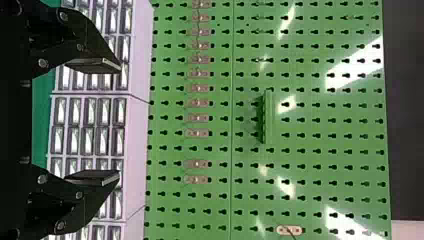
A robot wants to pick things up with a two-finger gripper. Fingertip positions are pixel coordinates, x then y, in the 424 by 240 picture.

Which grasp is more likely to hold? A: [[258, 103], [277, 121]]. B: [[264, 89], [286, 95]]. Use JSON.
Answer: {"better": "A", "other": "slips"}

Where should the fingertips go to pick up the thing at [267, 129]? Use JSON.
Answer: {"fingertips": [[259, 117], [276, 118]]}

